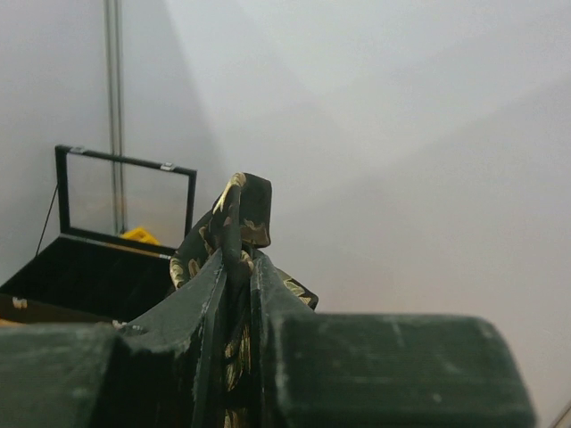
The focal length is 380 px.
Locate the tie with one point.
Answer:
(247, 209)

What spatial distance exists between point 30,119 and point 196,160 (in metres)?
0.391

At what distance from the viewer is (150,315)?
0.086 m

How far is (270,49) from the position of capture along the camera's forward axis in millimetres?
782

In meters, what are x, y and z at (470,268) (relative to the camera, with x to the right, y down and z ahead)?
(0.353, 0.105, 0.758)

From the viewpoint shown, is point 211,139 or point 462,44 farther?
point 211,139

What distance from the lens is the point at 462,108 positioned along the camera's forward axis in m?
0.671

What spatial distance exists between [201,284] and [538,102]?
693 mm

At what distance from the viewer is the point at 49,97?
0.855m

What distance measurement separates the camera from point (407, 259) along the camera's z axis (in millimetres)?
809

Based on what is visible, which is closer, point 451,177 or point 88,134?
point 451,177

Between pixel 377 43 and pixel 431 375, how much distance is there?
752mm

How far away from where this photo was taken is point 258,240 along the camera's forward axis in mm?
151

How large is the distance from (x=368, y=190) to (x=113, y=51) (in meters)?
0.734

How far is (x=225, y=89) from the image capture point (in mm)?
860

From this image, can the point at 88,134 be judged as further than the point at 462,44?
Yes

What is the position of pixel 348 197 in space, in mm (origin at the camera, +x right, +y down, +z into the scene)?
(131, -35, 820)

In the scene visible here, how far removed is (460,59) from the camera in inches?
25.54
